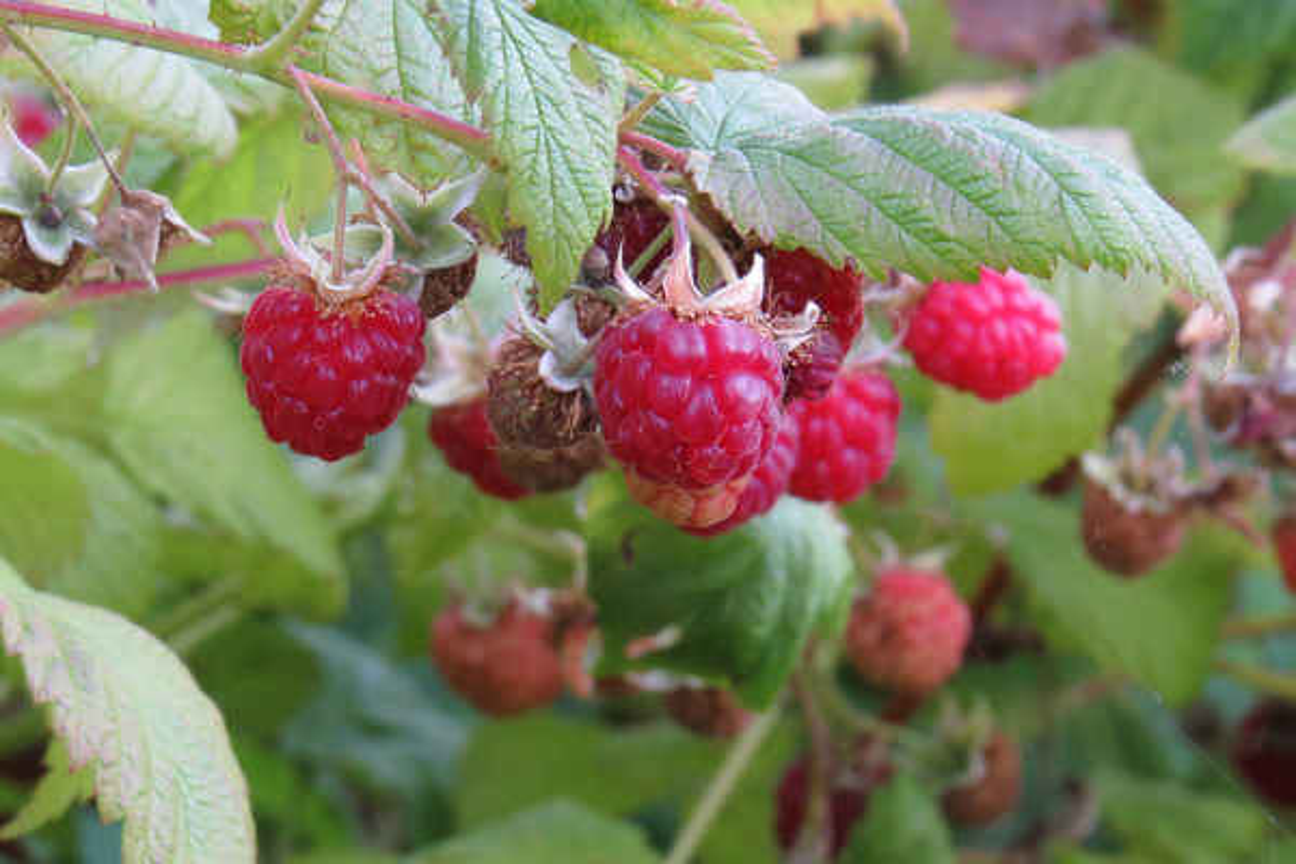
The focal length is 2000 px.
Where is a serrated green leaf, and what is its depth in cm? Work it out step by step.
Location: (953, 199)
Endpoints: (690, 160), (1204, 243)
Size in pixels = sqrt((1204 - 690)^2 + (243 - 160)^2) = 521 px
Actual size ≈ 5.3 cm
Depth = focal length * actual size / size in pixels = 2000 * 5.3 / 521 = 20.3 cm
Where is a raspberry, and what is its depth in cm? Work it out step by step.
Location: (687, 398)
Endpoints: (599, 351), (772, 443)
Size in pixels = sqrt((772 - 599)^2 + (443 - 351)^2) = 196 px
Actual size ≈ 1.9 cm
Depth = focal length * actual size / size in pixels = 2000 * 1.9 / 196 = 19.4 cm
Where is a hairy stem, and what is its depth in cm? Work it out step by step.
Location: (338, 171)
Endpoints: (299, 70), (340, 284)
Size in pixels = sqrt((340 - 299)^2 + (284 - 70)^2) = 218 px
Actual size ≈ 2.2 cm
Depth = focal length * actual size / size in pixels = 2000 * 2.2 / 218 = 20.2 cm
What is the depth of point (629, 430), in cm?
19.3
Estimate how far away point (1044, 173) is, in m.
0.203
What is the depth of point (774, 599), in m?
0.269
